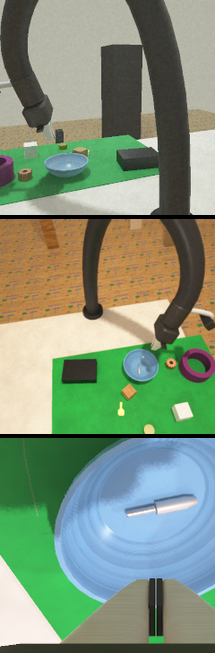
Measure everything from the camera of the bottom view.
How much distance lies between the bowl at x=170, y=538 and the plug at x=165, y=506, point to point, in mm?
31 mm
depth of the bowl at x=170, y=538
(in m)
0.289 m
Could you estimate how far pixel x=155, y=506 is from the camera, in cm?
26.6 cm
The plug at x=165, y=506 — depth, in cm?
26.4 cm
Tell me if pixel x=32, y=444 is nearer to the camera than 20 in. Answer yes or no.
Yes
